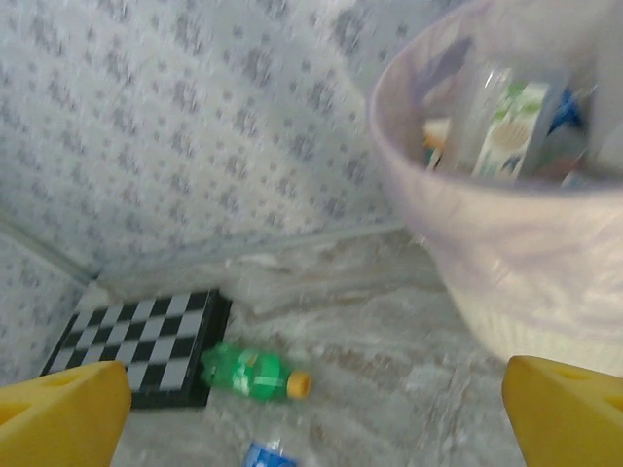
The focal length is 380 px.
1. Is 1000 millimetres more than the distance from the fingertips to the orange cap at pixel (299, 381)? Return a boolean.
True
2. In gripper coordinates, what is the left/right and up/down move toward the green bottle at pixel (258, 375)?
Left by 68 millimetres; down by 288 millimetres
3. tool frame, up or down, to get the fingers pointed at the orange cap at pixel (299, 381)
Down
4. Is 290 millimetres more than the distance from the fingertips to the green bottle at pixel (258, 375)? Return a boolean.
False
